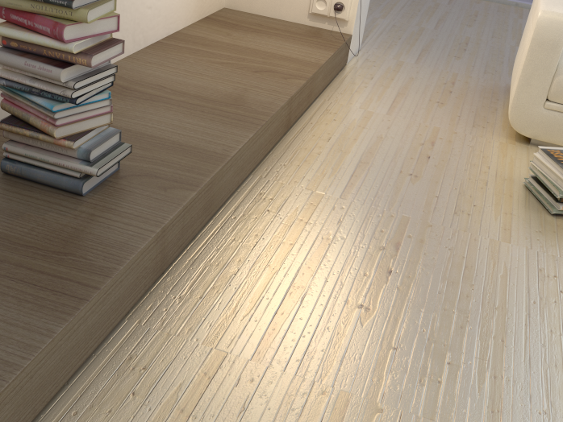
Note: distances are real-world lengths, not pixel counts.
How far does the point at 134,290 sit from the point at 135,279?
30mm

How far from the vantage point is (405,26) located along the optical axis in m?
4.66

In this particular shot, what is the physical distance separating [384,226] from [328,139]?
26.2 inches

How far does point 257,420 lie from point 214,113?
1.27m

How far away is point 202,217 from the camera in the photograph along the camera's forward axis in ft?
6.79

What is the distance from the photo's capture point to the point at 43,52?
5.68 feet

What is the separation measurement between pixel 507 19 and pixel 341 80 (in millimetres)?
2363

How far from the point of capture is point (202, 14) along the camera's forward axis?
354 cm

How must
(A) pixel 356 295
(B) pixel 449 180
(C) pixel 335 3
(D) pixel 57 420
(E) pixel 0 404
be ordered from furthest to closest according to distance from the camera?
(C) pixel 335 3
(B) pixel 449 180
(A) pixel 356 295
(D) pixel 57 420
(E) pixel 0 404

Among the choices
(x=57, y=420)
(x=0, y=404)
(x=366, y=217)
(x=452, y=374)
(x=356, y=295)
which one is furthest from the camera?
(x=366, y=217)

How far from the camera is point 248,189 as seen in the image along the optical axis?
237 centimetres

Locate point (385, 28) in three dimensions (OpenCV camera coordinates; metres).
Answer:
(0.66, -1.16, 4.55)

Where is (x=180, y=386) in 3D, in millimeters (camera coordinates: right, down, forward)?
(-217, 376, 1536)

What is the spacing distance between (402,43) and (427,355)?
2.90 meters

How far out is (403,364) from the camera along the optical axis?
1.70m

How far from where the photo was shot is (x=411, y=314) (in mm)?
1883

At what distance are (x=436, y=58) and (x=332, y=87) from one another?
0.99 metres

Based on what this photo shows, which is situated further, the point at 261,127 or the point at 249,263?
the point at 261,127

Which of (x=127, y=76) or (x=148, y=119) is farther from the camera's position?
(x=127, y=76)

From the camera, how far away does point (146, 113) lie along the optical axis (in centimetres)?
240

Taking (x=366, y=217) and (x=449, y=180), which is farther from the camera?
(x=449, y=180)

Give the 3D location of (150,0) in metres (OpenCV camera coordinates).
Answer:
(-0.55, -0.88, 2.95)

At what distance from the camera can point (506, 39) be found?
4.72 meters
